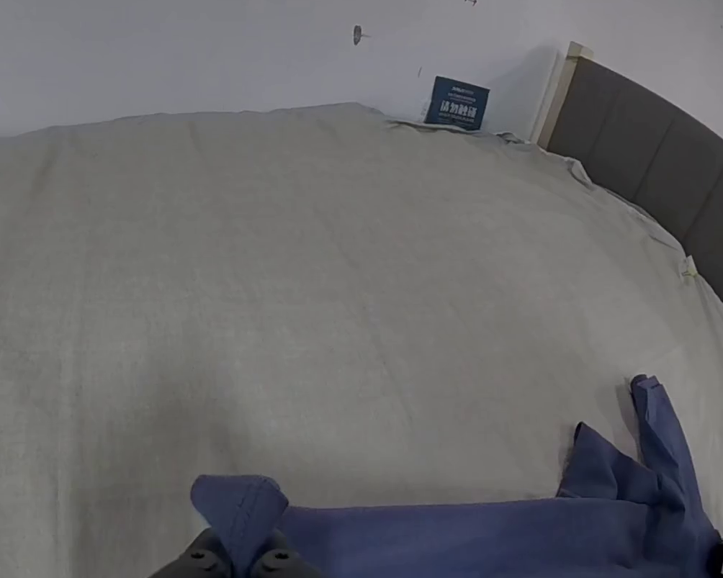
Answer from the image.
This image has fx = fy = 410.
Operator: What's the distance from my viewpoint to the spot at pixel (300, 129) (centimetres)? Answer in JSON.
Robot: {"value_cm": 68.1}
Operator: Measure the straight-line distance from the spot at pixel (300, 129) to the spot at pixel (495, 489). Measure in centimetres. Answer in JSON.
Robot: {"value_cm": 62.2}
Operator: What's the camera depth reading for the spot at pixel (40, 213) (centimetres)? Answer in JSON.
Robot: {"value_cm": 34.7}
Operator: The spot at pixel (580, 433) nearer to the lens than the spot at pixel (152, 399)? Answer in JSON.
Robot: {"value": false}
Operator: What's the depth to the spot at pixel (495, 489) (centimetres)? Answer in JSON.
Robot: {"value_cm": 25.5}
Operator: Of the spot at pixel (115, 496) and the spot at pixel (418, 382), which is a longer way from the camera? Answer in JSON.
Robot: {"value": "spot at pixel (418, 382)"}
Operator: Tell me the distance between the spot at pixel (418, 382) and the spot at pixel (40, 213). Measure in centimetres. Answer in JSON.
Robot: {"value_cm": 42.0}
